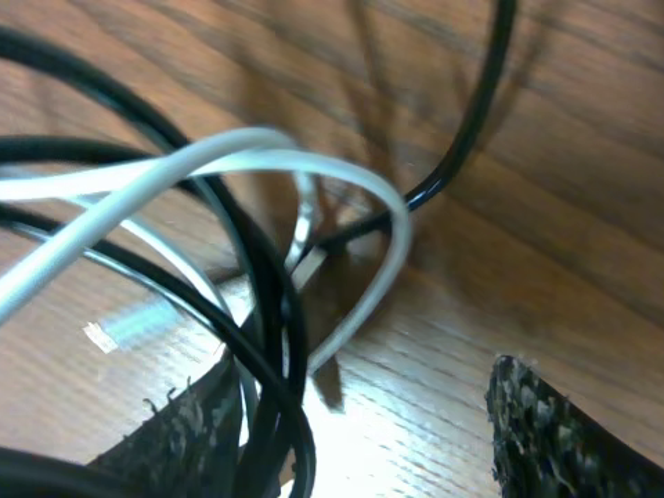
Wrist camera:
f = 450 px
Need to know how much deeper the surface at (56,382) is than the surface at (446,213). Give it in cm. No need to be exact. Don't use digits. four centimetres
So how far away from us is the surface at (632,266) in this picture? Give it in cm. No need to be exact. Don't use digits. ten centimetres
Estimate, in the real 3D scene, the distance from the surface at (556,309) to the surface at (56,382). Give it in cm. No need to be exact. Don't use digits. sixteen centimetres
Find the real distance, not the image one, between the surface at (632,266) and the surface at (235,72). Give it in cm. No need to be exact. Don't use digits. twelve centimetres
How far back from the lens is the surface at (396,210)? Give it in cm. No need to be exact. Don't use digits. twelve centimetres
In this picture, how far from the camera is the surface at (650,443)? Give it in cm. No need to be exact. Don't use digits. eleven centimetres
Tell me how far into the scene the surface at (556,309) sits, measured from the camera. Give it in cm. No need to be exact. Don't use digits. eleven centimetres
